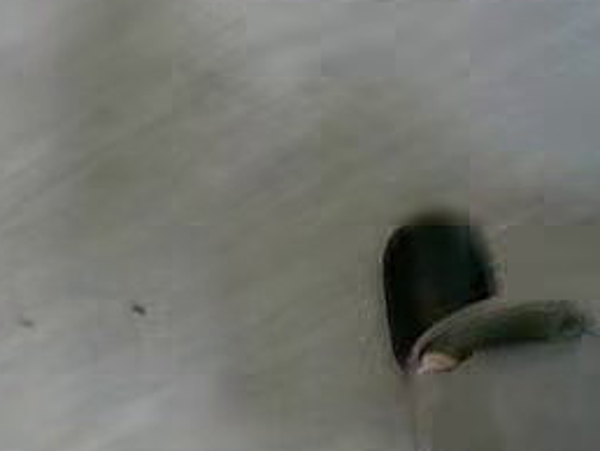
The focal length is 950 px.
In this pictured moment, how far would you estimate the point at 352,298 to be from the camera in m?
0.603

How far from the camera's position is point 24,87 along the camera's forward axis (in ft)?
1.931

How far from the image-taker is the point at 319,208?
1.957ft

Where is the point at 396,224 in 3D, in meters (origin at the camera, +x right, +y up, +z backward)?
(0.057, 0.000, -0.593)

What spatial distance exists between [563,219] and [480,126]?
7.4 cm

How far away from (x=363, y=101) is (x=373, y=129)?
17 mm

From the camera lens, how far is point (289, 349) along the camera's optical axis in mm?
609

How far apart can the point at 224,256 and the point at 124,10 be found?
0.530ft

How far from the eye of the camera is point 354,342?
607 millimetres

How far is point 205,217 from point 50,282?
110mm

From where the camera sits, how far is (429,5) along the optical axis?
0.581m

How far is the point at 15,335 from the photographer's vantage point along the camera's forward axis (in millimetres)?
603

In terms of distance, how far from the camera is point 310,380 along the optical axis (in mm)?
612

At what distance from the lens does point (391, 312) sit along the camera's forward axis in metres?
0.583

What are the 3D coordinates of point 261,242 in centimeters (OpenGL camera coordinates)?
(-2.5, -1.1, -60.1)

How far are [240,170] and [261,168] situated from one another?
13 millimetres

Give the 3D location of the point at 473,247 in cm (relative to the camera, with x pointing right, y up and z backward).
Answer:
(10.1, -1.4, -58.0)

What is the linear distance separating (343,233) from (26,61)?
22.3 centimetres
